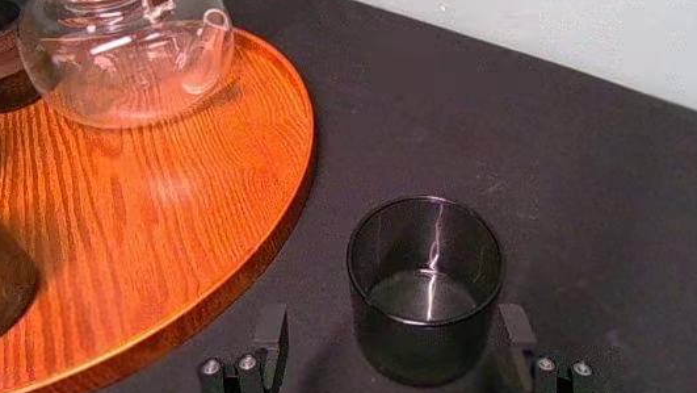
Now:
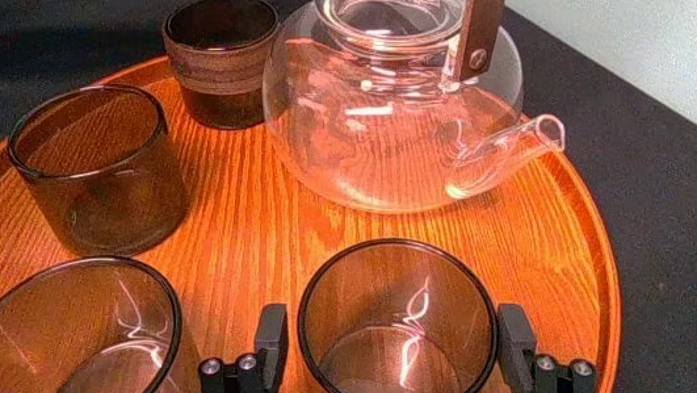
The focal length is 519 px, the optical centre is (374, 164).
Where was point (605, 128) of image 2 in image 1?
[318, 29]
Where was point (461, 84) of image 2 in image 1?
[162, 10]
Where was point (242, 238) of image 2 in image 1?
[42, 175]
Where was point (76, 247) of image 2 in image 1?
out of view
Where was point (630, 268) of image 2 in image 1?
[334, 108]
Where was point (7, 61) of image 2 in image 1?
out of view
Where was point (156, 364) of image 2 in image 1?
out of view
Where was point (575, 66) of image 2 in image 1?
out of view
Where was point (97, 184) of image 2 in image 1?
out of view
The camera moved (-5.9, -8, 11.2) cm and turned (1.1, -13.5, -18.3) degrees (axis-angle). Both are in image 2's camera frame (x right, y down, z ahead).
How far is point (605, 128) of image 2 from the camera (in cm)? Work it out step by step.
Same point in image 1: (318, 29)
Lens distortion: small
Corrected for the turn = (318, 29) rotated by (-1.1, 13.5, 18.3) degrees = (483, 47)
Disparity in x = 483 - 605 = -122 px
Pixels from centre = 483 - 374 = 109 px
Depth = (focal length * move right - pixels from centre * move ahead) / disparity = (519 * (-5.9) - 109 * 11.2) / (-122) = (-3062.1 - 1220.8) / (-122) = -4282.9 / (-122) = 35.1 cm
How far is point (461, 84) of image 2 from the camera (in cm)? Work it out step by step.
Same point in image 1: (162, 10)
Lens distortion: small
Corrected for the turn = (162, 10) rotated by (-1.1, 13.5, 18.3) degrees = (346, -8)
Disparity in x = 346 - 461 = -115 px
Pixels from centre = 346 - 374 = -28 px
Depth = (focal length * move right - pixels from centre * move ahead) / disparity = (519 * (-5.9) - (-28) * 11.2) / (-115) = (-3062.1 - (-313.6)) / (-115) = -2748.5 / (-115) = 23.9 cm
